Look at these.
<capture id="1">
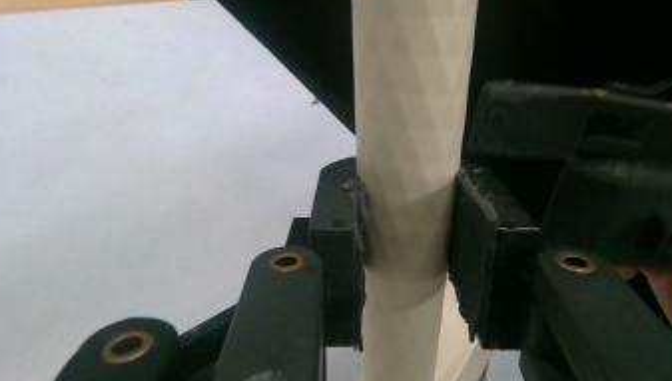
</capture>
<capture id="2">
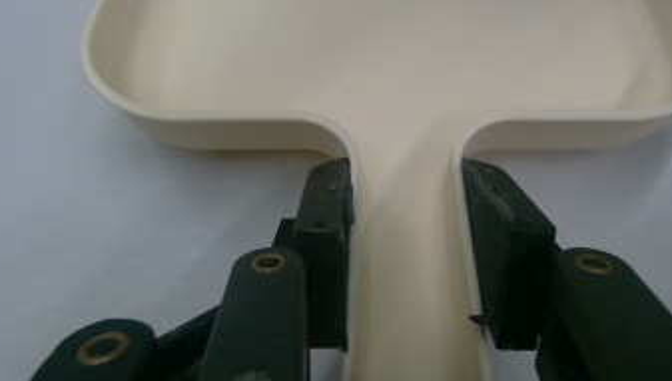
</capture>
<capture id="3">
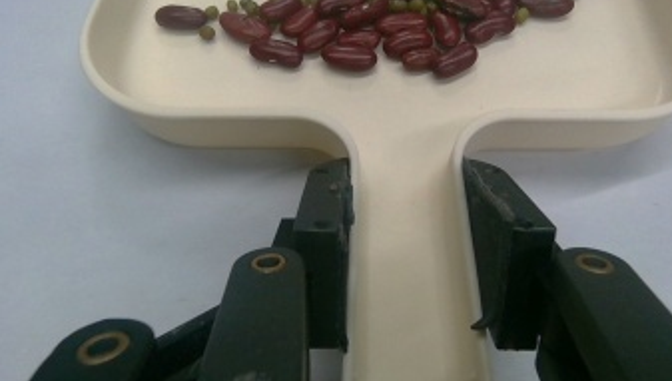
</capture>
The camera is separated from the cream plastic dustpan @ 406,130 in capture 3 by 11.2 cm.
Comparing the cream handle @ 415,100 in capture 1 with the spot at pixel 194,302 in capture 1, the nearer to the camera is the cream handle @ 415,100 in capture 1.
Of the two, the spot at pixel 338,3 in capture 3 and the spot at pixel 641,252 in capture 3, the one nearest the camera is the spot at pixel 641,252 in capture 3.
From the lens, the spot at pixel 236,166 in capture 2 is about 12.0 cm away.
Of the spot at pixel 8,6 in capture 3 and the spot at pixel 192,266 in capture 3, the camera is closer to the spot at pixel 192,266 in capture 3.
